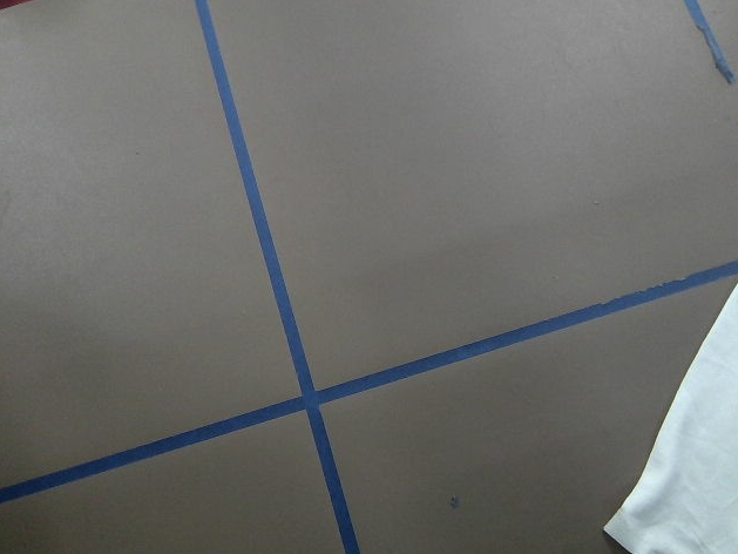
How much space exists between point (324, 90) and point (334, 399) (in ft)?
0.820

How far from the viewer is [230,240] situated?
429 millimetres

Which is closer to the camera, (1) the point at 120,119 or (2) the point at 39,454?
(2) the point at 39,454

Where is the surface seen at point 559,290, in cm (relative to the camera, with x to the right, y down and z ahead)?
(14.5, 1.0, 41.6)

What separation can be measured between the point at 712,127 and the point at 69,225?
522 mm

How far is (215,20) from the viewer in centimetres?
46.8

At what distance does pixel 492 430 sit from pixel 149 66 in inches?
15.89

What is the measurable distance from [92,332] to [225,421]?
125mm

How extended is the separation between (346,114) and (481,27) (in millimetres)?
138

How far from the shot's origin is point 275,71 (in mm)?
458

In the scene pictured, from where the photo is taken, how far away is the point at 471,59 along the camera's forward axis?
1.496 feet

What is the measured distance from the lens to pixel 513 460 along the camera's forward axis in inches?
15.44

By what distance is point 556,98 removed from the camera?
17.62 inches

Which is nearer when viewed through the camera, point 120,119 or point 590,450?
point 590,450

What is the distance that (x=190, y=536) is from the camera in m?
0.386

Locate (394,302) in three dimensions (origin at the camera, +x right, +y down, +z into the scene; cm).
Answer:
(2.0, 1.9, 41.7)

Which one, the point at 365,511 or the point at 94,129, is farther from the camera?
the point at 94,129

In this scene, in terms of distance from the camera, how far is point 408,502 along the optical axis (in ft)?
1.273

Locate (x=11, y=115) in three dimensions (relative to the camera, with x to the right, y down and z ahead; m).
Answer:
(-0.298, -0.135, 0.455)

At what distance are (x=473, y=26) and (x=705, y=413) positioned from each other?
0.355 metres

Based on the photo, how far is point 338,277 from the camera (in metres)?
0.422
